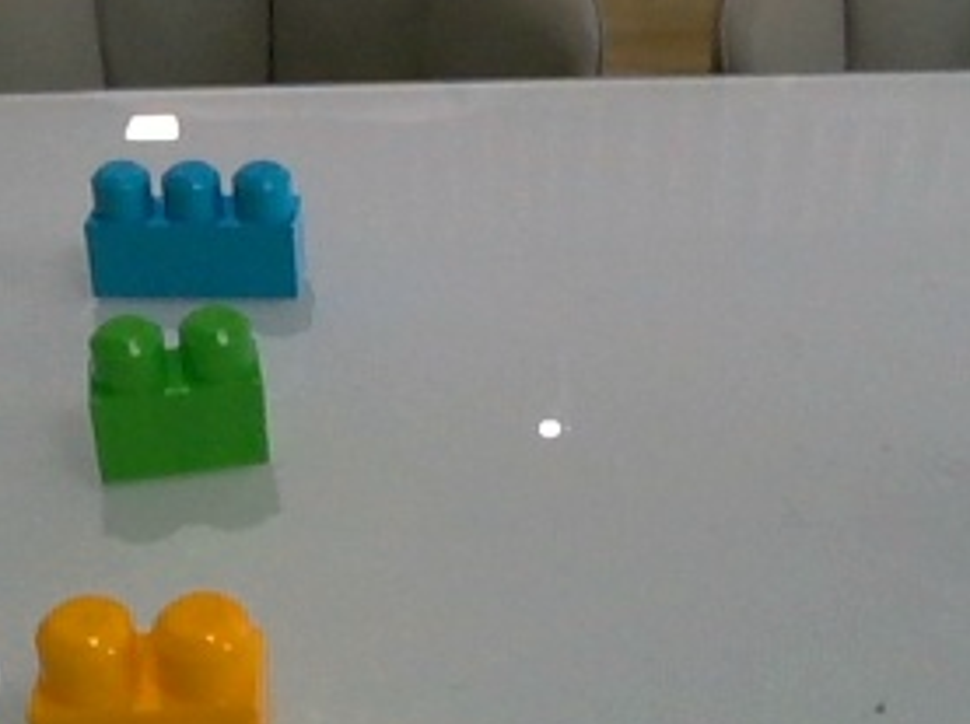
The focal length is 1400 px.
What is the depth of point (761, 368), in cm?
59.6
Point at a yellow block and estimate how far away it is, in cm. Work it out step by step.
Position in the image: (148, 701)
Endpoints: (32, 705), (266, 696)
Apparent span = sqrt((266 - 32)^2 + (705 - 696)^2) = 234 px
Actual span: about 6.4 cm
Distance = focal length * actual span / apparent span = 1400 * 6.4 / 234 = 38.3 cm
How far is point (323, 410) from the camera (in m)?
0.571
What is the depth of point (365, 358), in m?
0.605
